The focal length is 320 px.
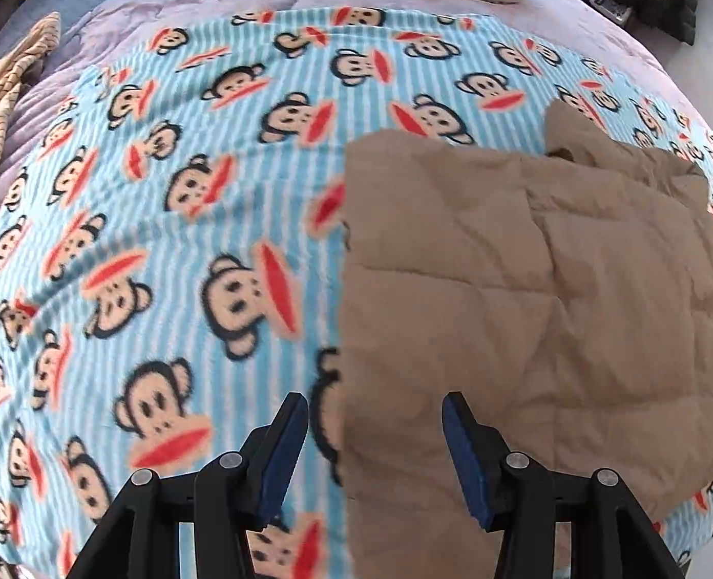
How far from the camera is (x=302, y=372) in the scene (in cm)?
18.4

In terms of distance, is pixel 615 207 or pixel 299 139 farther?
pixel 299 139

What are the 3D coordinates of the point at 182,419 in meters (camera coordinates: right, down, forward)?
(-0.115, 0.082, 0.172)

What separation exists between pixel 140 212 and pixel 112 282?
0.218 ft

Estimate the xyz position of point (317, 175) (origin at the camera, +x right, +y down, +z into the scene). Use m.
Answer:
(-0.031, -0.090, 0.238)

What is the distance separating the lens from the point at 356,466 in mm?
138

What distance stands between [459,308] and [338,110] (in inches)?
9.12

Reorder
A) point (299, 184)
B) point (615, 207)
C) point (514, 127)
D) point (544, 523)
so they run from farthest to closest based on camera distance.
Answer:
point (514, 127), point (299, 184), point (615, 207), point (544, 523)

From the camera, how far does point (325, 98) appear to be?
0.900 ft

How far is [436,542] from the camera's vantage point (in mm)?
118

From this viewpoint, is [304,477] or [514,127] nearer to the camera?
[304,477]

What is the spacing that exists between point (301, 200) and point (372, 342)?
0.136 meters

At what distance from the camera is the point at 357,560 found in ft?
0.396

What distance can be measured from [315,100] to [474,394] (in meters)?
0.291

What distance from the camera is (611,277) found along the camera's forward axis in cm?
13.1

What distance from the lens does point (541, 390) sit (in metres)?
0.135

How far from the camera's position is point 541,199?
158mm

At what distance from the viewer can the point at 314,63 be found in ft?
0.958

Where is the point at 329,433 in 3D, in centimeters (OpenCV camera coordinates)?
(-1.7, 8.4, 17.2)

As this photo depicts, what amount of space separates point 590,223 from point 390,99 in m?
0.224

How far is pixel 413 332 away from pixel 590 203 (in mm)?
142

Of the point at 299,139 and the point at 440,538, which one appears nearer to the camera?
the point at 440,538

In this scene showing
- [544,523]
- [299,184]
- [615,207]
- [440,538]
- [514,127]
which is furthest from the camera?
[514,127]
